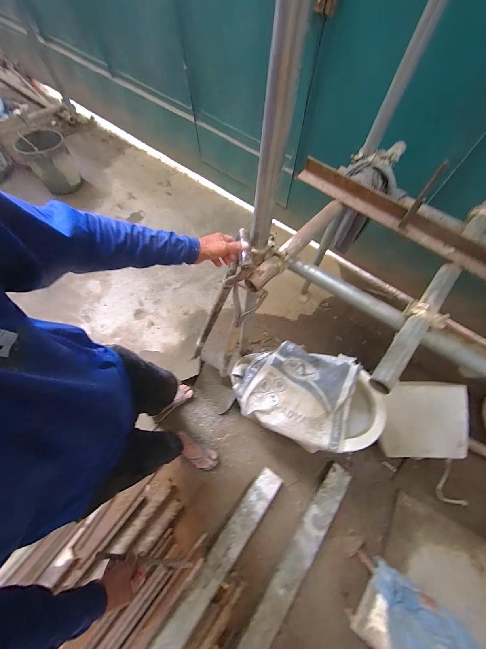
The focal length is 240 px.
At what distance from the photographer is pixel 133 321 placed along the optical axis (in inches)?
61.05

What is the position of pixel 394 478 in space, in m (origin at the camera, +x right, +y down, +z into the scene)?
(0.767, 0.772, 1.210)

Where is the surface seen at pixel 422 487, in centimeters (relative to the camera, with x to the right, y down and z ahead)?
(88.3, 79.5, 117.2)

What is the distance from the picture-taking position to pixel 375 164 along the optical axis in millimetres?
773

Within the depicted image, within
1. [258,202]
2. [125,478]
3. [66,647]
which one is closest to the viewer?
[258,202]

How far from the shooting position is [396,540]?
1.101 metres

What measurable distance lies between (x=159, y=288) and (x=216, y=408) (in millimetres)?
872

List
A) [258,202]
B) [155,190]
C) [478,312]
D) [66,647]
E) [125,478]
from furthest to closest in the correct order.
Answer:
[155,190], [478,312], [66,647], [125,478], [258,202]

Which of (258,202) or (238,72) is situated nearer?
(258,202)

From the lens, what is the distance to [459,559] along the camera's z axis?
1.096 metres

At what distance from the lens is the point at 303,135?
4.768 ft

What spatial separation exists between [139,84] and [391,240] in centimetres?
212.7

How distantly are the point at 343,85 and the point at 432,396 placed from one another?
1.600 metres

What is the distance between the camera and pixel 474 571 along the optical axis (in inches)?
42.76

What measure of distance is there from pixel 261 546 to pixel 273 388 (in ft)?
2.423

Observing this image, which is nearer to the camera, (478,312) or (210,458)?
(210,458)

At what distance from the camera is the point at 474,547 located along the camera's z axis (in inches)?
44.22

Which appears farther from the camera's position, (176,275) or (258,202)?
(176,275)

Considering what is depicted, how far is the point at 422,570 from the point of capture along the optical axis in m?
1.084

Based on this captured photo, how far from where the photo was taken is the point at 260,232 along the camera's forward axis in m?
0.606

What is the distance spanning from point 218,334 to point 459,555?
5.179ft

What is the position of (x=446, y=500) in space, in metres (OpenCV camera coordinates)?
(1.026, 0.880, 1.202)

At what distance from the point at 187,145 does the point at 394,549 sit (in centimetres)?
274.4
